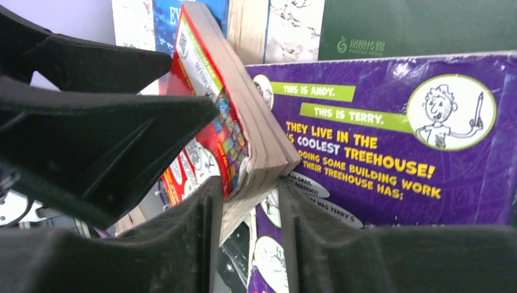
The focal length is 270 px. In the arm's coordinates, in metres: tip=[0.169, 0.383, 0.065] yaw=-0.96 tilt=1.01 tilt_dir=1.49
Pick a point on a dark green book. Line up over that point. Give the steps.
Dark green book: pixel (372, 28)
Where the gripper would land: (250, 181)
Error right in the picture ≈ 0.044 m
Error up in the picture ≈ 0.077 m
Picture right, in the arm's axes = (cos(yaw), sin(yaw)) = (cos(-0.96), sin(-0.96)) = (0.574, -0.819)
Picture up, in the arm's axes = (-sin(yaw), cos(yaw)) = (0.819, 0.574)
Move = error right × picture right + error up × picture up = 0.044 × (0.574, -0.819) + 0.077 × (0.819, 0.574) = (0.088, 0.008) m
Target = tip + move = (0.169, 0.383) + (0.088, 0.008) = (0.257, 0.391) m
Distance to move = √(0.088² + 0.008²) = 0.088 m
Lined up already (within 0.02 m)? 0.088 ≥ 0.02, so no
